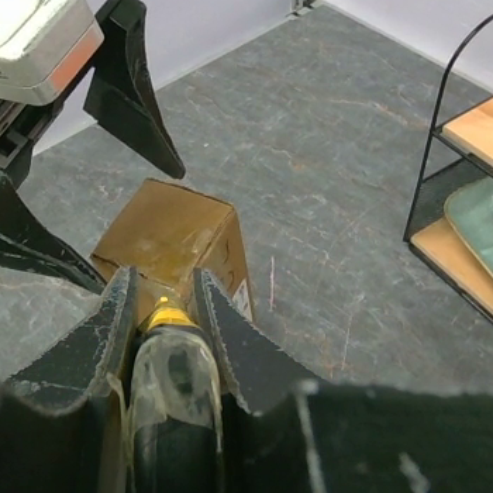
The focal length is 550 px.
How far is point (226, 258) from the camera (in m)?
0.361
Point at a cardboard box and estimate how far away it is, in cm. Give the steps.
Pixel: (172, 228)
Opposite edges: (95, 249), (242, 249)
Size in pixels = 242 − 95 = 147 px
Real size ≈ 10.0 cm
Depth = focal length × real size / size in pixels = 550 × 10.0 / 147 = 37.4 cm
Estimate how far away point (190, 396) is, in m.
0.082
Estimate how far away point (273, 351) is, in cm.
9.2
